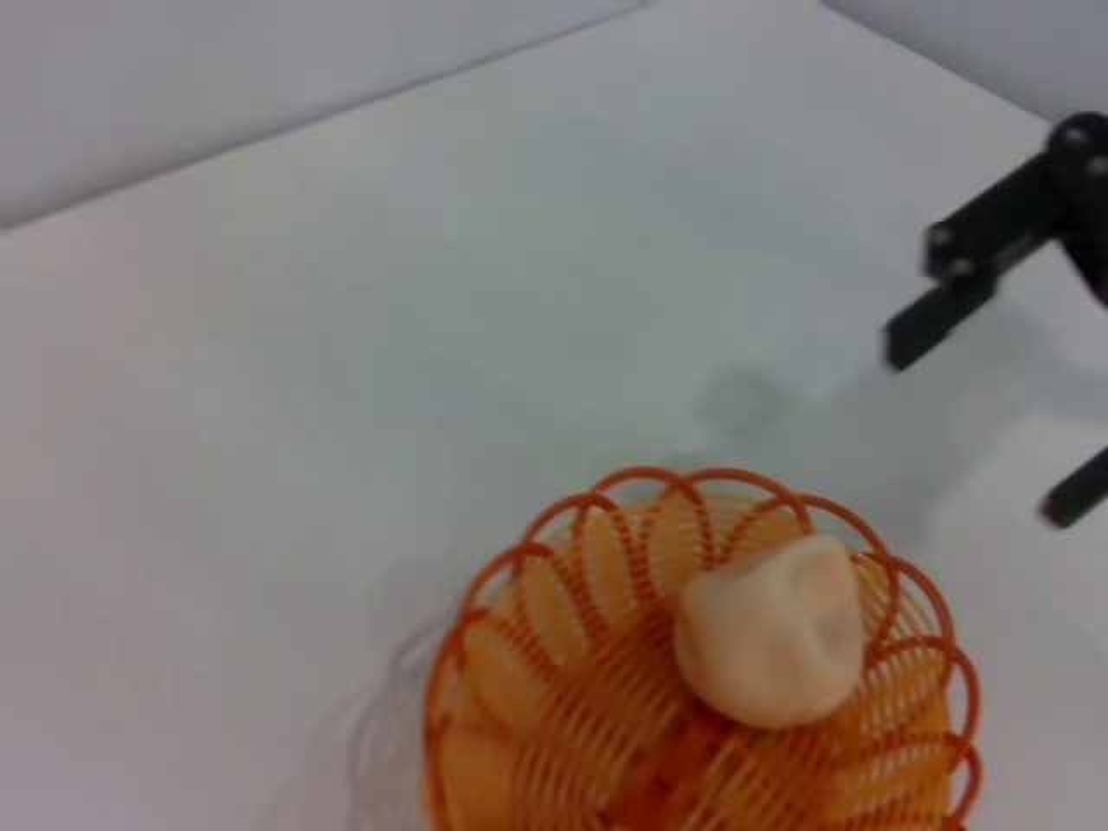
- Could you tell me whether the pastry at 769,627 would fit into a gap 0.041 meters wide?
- No.
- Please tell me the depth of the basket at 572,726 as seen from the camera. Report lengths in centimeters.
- Around 29.2 centimeters.
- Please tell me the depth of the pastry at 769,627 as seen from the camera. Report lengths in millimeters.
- The pastry at 769,627 sits about 288 millimeters away.
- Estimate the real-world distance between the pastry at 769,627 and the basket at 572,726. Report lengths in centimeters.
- That's roughly 6.1 centimeters.
